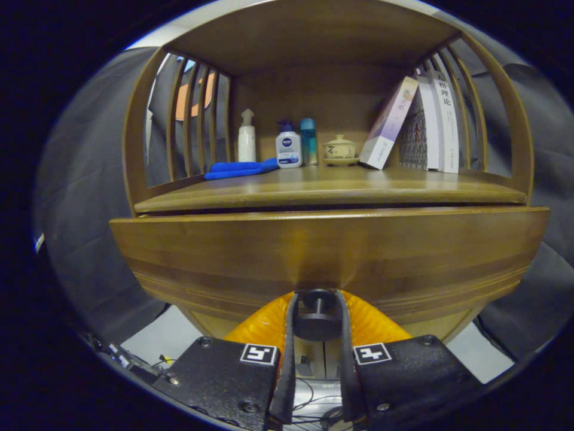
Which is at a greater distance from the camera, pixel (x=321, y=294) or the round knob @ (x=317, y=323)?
Pixel (x=321, y=294).
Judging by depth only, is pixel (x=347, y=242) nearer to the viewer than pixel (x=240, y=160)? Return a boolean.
True
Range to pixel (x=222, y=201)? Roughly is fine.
About 18cm.
